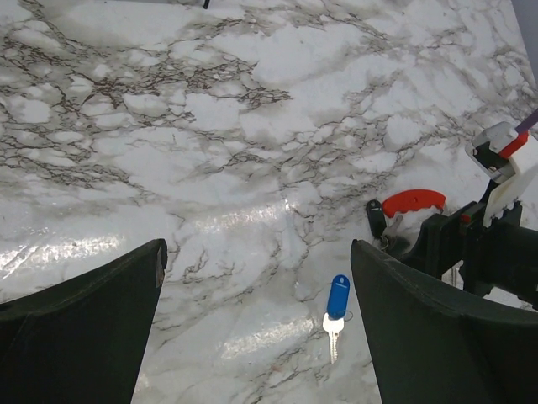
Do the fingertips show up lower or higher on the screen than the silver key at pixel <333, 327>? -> higher
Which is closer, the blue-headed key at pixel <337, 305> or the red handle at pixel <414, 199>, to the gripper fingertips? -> the blue-headed key
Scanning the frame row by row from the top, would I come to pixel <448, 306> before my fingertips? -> no
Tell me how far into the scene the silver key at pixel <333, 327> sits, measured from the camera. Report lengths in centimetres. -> 35.4 cm
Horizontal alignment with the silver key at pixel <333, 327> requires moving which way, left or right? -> right
